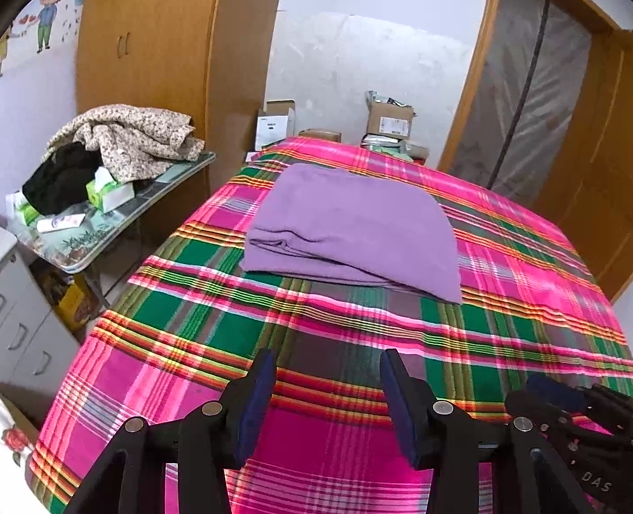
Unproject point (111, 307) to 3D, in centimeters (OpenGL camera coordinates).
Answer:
(-19.1, -4.1, -20.0)

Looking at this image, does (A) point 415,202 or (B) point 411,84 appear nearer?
(A) point 415,202

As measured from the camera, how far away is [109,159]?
50.8cm

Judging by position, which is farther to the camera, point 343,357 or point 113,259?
point 113,259

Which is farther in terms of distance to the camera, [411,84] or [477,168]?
[477,168]

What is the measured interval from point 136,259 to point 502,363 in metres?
1.35

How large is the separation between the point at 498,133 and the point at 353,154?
4.524 feet

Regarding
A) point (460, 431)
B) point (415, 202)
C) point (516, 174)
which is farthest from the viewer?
point (516, 174)

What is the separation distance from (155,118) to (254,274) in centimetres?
65.2

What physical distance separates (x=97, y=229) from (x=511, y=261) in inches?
31.56

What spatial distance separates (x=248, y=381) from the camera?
0.09 meters

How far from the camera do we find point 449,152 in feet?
4.02

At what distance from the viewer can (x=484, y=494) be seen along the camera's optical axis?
11.2 cm

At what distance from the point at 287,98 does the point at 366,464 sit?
58.12 inches

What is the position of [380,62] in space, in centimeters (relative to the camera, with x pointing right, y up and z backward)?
(28.3, 93.8, -104.2)

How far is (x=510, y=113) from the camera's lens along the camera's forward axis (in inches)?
46.82

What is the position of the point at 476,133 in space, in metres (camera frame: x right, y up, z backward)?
(0.942, 0.776, -1.338)

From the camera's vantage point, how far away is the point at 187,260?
0.26 metres

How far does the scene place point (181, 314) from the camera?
0.21 meters

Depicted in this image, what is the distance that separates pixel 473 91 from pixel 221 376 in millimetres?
1465

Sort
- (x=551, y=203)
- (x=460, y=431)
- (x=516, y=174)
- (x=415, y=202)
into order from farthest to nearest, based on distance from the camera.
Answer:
(x=516, y=174), (x=551, y=203), (x=415, y=202), (x=460, y=431)

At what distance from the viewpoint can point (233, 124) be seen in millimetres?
1050

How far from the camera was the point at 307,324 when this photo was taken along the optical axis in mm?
220
